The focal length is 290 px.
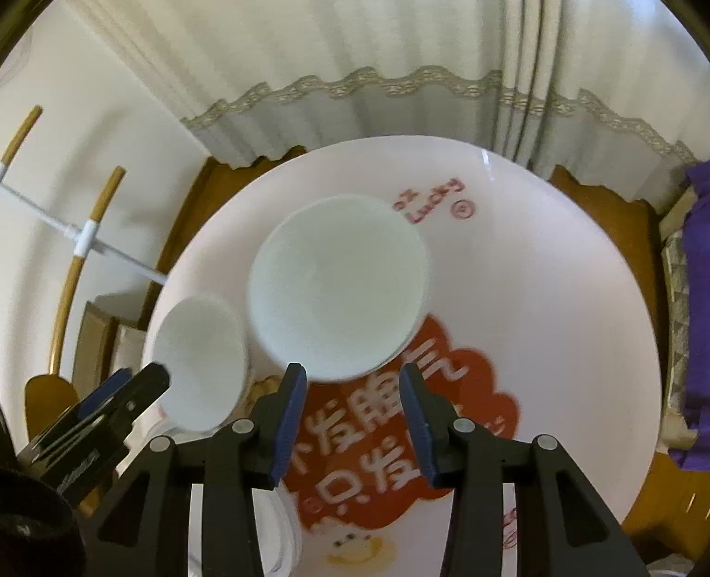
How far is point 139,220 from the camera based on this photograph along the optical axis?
1.20 metres

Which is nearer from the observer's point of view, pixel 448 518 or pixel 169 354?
pixel 448 518

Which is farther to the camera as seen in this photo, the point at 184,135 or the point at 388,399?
the point at 184,135

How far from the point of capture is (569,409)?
18.2 cm

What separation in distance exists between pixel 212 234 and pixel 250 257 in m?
0.08

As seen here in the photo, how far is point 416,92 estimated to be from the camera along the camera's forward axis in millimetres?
794

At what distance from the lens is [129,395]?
162mm

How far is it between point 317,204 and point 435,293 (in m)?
0.12

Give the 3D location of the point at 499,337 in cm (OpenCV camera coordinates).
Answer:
(12.2, 4.0, 22.1)

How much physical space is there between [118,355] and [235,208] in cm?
107.3

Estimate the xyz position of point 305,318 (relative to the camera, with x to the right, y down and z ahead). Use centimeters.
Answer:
(-3.7, 2.2, 21.3)

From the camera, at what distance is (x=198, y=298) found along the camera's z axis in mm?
235

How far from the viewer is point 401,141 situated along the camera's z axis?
0.31 meters

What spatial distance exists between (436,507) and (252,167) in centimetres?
164.9

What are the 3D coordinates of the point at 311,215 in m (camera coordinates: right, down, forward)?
(-0.034, -0.057, 0.219)

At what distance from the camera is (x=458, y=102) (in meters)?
0.79

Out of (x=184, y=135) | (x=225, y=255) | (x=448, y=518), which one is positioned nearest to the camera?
(x=448, y=518)

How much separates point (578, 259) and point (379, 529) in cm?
31.4

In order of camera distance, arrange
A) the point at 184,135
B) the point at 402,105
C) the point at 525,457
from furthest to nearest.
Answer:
the point at 184,135 > the point at 402,105 > the point at 525,457

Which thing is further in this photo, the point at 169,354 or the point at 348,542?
the point at 169,354

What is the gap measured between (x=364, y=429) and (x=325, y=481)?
64 millimetres

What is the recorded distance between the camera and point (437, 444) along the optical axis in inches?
2.80

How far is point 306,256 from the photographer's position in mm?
223
